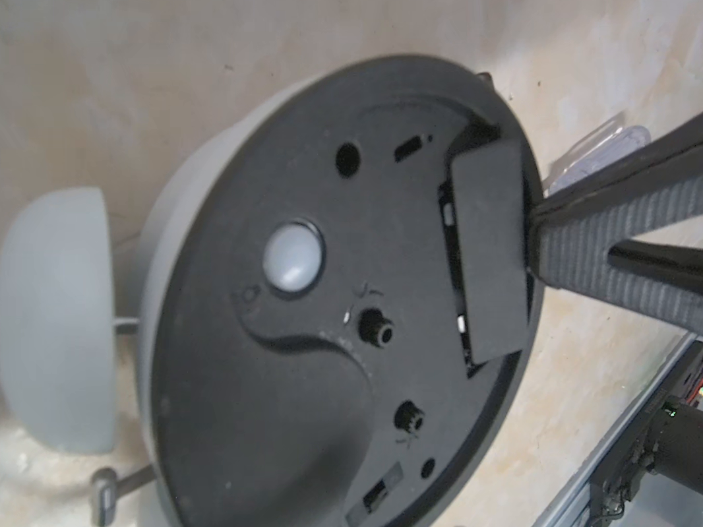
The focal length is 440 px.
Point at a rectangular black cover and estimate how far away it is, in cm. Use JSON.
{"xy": [485, 257], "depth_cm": 10.5}
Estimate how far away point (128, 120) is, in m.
0.104
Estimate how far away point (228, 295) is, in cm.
6.8
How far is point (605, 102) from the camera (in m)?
0.224
